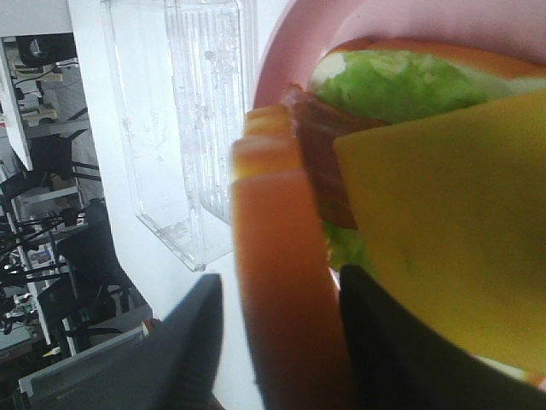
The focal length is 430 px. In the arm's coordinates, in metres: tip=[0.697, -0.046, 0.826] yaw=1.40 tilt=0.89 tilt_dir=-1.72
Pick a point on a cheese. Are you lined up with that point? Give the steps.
Cheese: pixel (436, 221)
Where the gripper would land, going straight down: (401, 236)
Gap right in the picture: about 0.013 m
Gap up in the picture: about 0.012 m
Picture right, in the arm's axes = (cos(yaw), sin(yaw)) = (cos(1.40), sin(1.40)) = (0.170, 0.985)
Picture up, in the arm's axes = (-sin(yaw), cos(yaw)) = (-0.985, 0.170)
Move = gap right * picture right + gap up * picture up = 0.013 * (0.170, 0.985) + 0.012 * (-0.985, 0.170) = (-0.010, 0.015) m
New position = tip + move = (0.697, -0.046) + (-0.010, 0.015) = (0.687, -0.031) m
Length of the move = sqrt((-0.010)^2 + 0.015^2) = 0.018 m
Lined up (within 0.02 m)? 0.018 < 0.02, so yes
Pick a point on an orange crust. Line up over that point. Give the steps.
Orange crust: pixel (287, 307)
Where the gripper would land, going straight down: (401, 236)
Gap right in the picture: about 0.018 m (measured parallel to the ground, though from here the point appears left of the landing spot)
Gap up in the picture: about 0.014 m (measured parallel to the ground, though from here the point appears below the landing spot)
Picture right, in the arm's axes = (cos(yaw), sin(yaw)) = (cos(1.40), sin(1.40)) = (0.170, 0.985)
Picture up, in the arm's axes = (-sin(yaw), cos(yaw)) = (-0.985, 0.170)
Move = gap right * picture right + gap up * picture up = 0.018 * (0.170, 0.985) + 0.014 * (-0.985, 0.170) = (-0.011, 0.020) m
New position = tip + move = (0.697, -0.046) + (-0.011, 0.020) = (0.686, -0.026) m
Length of the move = sqrt((-0.011)^2 + 0.020^2) = 0.023 m
Lined up before moving (within 0.02 m)? 0.023 >= 0.02, so no
